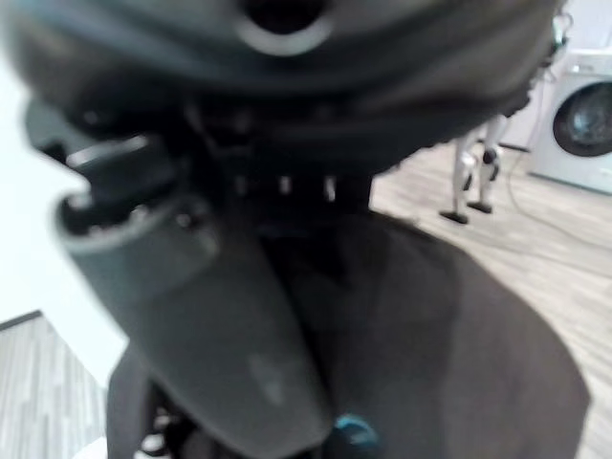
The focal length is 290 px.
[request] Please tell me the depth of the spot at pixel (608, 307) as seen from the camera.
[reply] It's roughly 107.2 centimeters from the lens.
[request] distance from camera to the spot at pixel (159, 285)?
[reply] Depth: 6.9 centimeters.
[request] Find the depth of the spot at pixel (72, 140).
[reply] 6.6 centimeters from the camera.
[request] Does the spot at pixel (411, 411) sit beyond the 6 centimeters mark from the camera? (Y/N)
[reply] Y.
